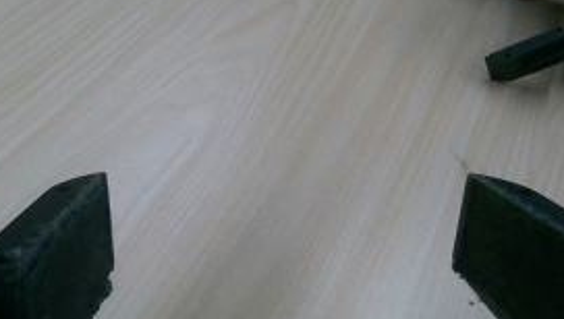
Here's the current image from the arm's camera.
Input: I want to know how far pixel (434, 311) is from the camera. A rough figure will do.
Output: about 0.20 metres
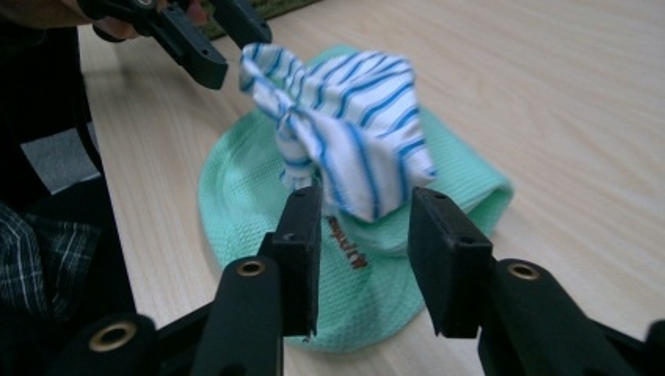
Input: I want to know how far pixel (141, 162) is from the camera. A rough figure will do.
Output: about 0.23 metres
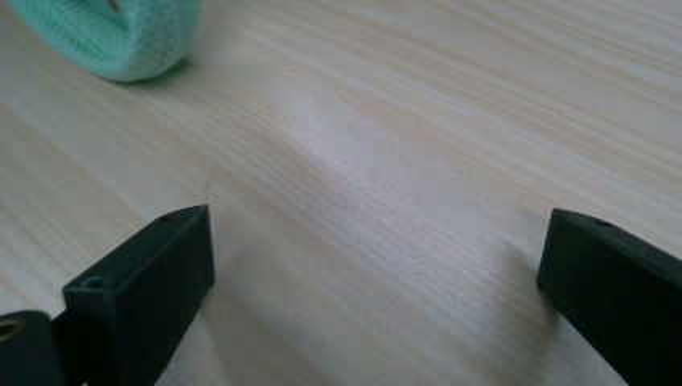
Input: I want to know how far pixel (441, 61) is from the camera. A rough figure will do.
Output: about 0.14 metres
